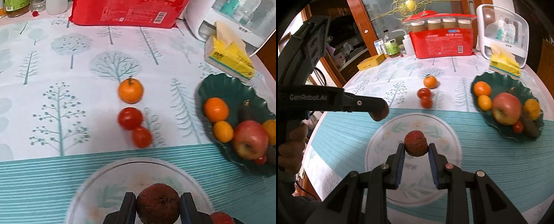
Prompt: Tell me the distance between the camera and the stem located at (x=130, y=81). Report lengths in inches. Return JSON.
Response: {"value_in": 10.8}

Prompt: Guess how far the spot at pixel (x=242, y=80) is from the lens. Report lengths in inches. Return JSON.
Response: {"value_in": 17.2}

Prompt: Tell me the distance between the camera and the spot at pixel (x=176, y=43). Report lengths in inches. Return JSON.
Response: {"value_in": 17.7}

Prompt: depth of the spot at pixel (x=84, y=71)
Report lengths in inches. Return JSON.
Response: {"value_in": 12.1}

Prompt: At what distance from the camera does the spot at pixel (x=220, y=12) appear in inches? Return JSON.
Response: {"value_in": 16.0}

Prompt: Depth of the spot at pixel (x=175, y=139) from the viewer in inches? Return JSON.
Response: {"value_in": 10.8}

Prompt: Guess how far the spot at pixel (x=227, y=172) is from the lens. Report lengths in inches. Return JSON.
Response: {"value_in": 10.3}

Prompt: Tell me the distance between the camera and the spot at pixel (x=183, y=116). Report lengths in inches. Return JSON.
Response: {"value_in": 12.0}

